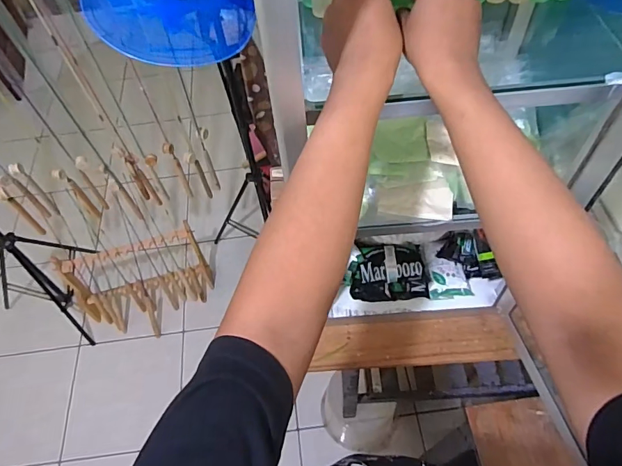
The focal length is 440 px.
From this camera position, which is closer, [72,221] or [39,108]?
[39,108]

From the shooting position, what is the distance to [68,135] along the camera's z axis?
1.145 m

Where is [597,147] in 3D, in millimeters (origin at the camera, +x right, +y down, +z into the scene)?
(282, -85, 439)

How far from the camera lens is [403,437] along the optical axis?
138.4 cm

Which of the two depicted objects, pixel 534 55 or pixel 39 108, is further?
pixel 39 108

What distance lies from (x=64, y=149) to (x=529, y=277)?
3.923 ft

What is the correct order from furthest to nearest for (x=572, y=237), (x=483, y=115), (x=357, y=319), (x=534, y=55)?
(x=357, y=319) → (x=534, y=55) → (x=483, y=115) → (x=572, y=237)

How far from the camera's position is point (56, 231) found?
1.352 m

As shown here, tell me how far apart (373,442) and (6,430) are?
1.265 meters

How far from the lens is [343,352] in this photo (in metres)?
0.755

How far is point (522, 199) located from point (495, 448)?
561 mm

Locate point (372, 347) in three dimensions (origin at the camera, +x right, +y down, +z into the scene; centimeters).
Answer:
(10.5, 19.7, 75.6)

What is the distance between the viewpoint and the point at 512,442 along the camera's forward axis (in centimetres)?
74.5

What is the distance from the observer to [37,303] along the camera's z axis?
1.686 metres

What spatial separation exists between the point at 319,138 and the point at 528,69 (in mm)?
421

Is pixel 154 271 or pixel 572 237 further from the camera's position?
pixel 154 271

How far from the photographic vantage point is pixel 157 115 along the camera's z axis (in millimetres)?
1123

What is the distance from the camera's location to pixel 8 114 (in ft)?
3.371

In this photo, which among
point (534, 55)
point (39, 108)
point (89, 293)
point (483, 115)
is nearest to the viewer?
point (483, 115)

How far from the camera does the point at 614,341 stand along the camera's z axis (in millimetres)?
294

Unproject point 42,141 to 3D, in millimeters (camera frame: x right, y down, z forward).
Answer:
(-692, -235, 1119)

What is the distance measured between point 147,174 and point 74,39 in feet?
1.435

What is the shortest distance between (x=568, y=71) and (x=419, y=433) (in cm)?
115.6
